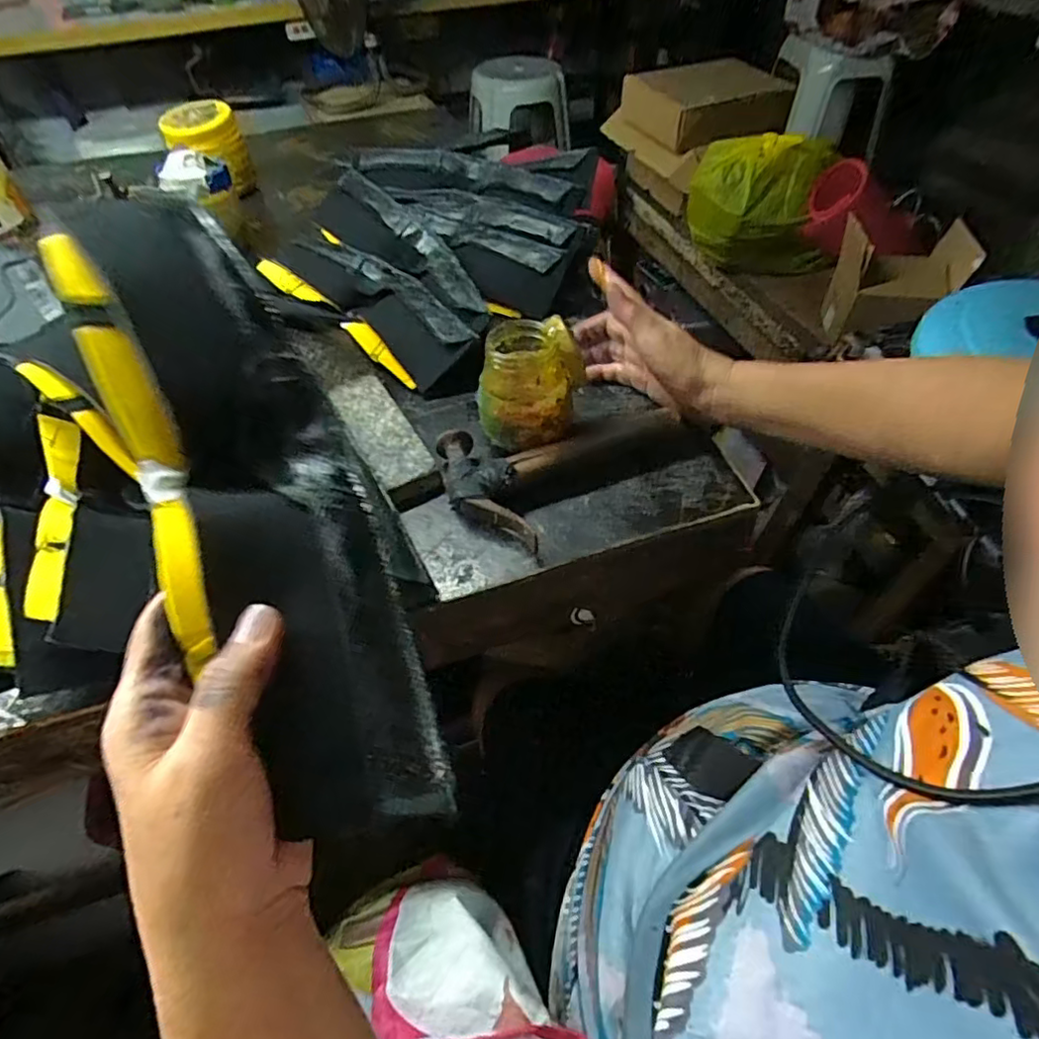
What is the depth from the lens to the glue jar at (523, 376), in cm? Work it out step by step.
Opposite edges: (517, 319), (517, 453)
True size across the line of sight ≈ 10.1 cm
Apparent size = 453 - 319 = 134 px
Focal length ≈ 600 px
Depth = focal length * true size / apparent size = 600 * 10.1 / 134 = 45.2 cm
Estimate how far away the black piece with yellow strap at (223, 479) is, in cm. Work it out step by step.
Opposite edges: (146, 200), (364, 827)
True size across the line of sight ≈ 28.0 cm
Apparent size = sqrt((364 - 146)^2 + (827 - 200)^2) = 664 px
Depth = focal length * true size / apparent size = 600 * 28.0 / 664 = 25.3 cm
